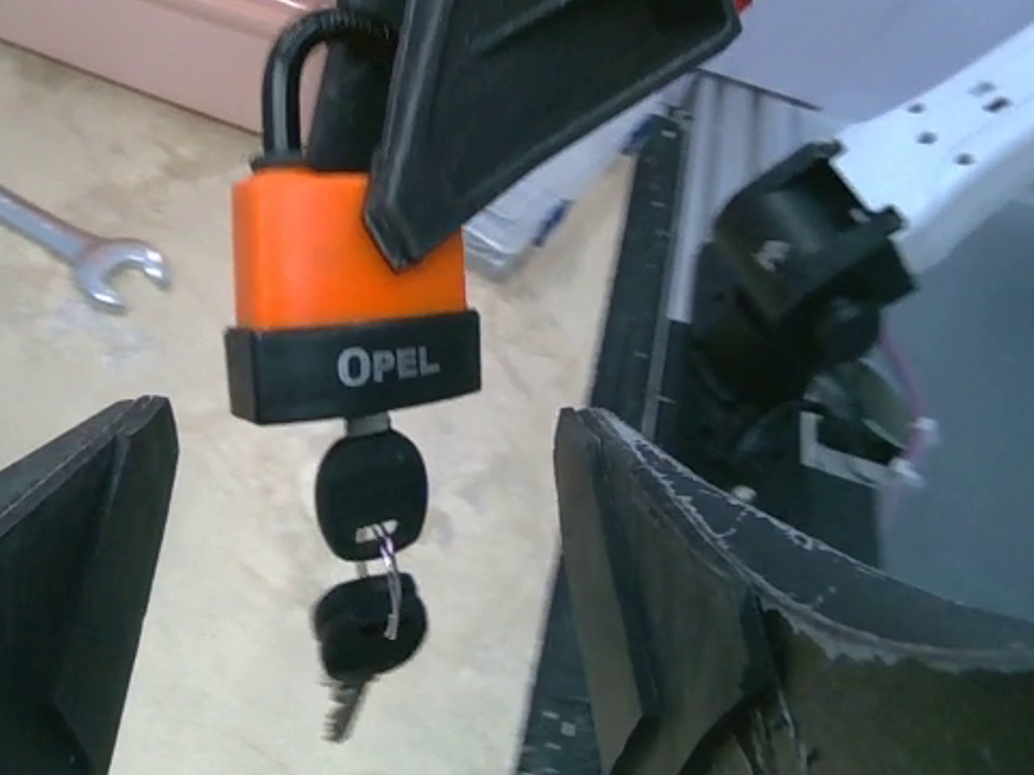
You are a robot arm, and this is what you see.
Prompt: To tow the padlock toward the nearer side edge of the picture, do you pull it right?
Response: no

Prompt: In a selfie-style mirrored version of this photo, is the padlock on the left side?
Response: no

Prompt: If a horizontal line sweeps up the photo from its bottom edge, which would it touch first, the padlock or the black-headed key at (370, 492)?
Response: the black-headed key

